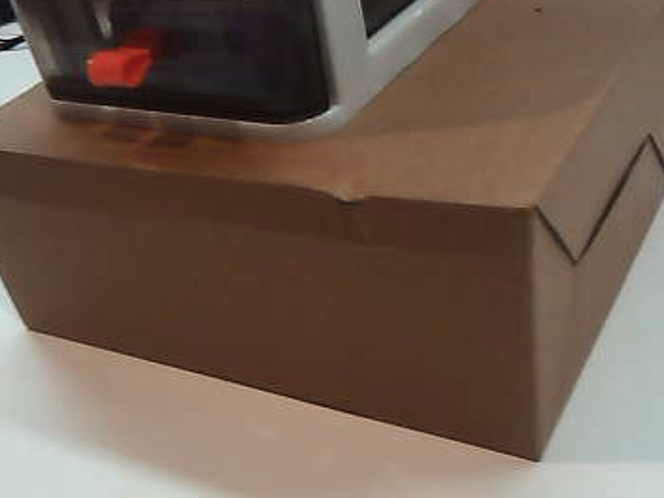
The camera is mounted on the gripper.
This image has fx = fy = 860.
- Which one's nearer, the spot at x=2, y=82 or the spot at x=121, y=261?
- The spot at x=121, y=261.
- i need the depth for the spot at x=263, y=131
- Around 27.7 cm.
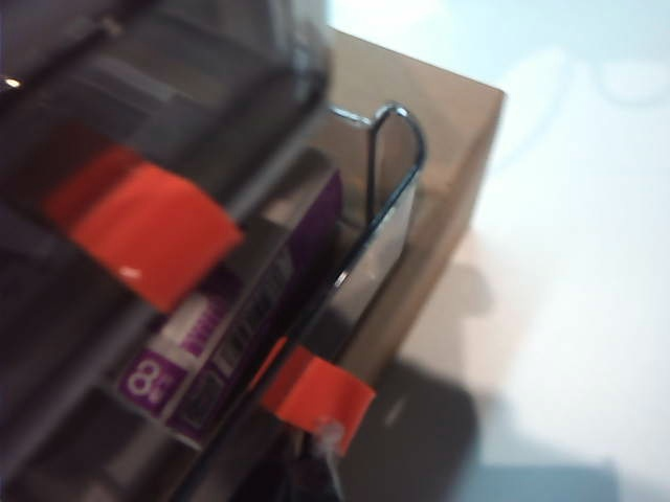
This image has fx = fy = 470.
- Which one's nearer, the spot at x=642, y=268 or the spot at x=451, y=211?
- The spot at x=451, y=211.
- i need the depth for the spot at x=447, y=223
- Around 17.4 cm.
